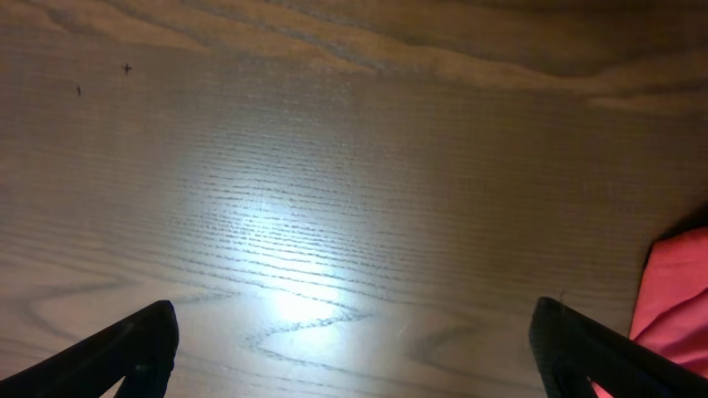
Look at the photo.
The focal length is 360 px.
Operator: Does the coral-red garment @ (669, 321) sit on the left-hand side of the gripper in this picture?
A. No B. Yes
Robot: A
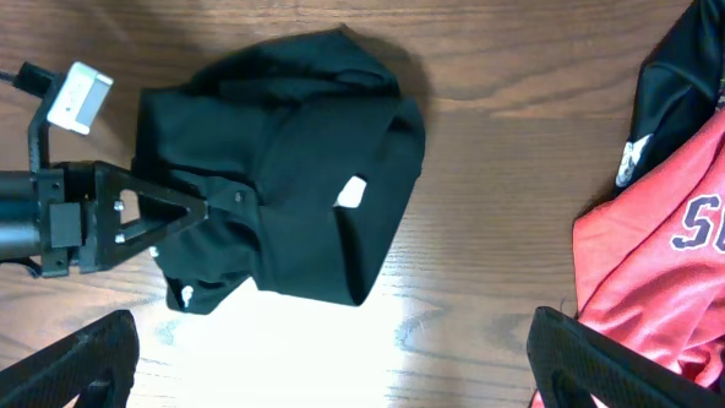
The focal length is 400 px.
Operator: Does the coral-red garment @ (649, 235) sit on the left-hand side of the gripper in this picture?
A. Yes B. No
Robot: B
